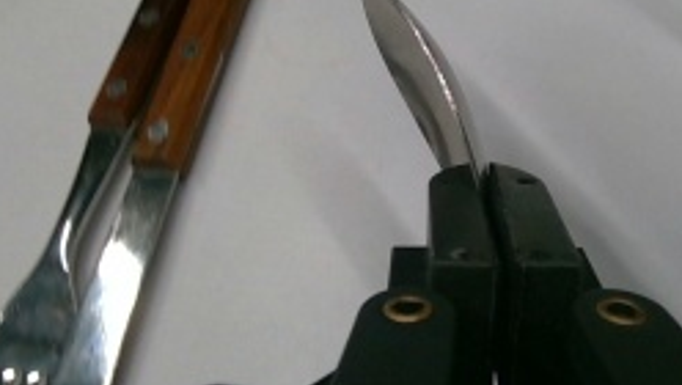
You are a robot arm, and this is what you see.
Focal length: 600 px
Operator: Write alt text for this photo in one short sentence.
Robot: A black gripper holds a curved metal utensil near wooden-handled cutlery on a pale surface.
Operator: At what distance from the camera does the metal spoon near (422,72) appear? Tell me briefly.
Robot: About 10.7 centimeters.
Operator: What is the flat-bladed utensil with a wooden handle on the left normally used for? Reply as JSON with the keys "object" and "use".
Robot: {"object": "knife", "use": "cutting food"}
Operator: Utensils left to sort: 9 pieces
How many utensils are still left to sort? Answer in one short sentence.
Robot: There are 9 pieces left to sort.
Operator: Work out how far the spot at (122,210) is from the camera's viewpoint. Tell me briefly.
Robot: About 16.1 centimeters.
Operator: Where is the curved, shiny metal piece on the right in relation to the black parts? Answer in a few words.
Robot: Between the black gripper jaws
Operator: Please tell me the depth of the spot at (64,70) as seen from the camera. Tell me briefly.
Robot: I'd say 19.7 centimeters.
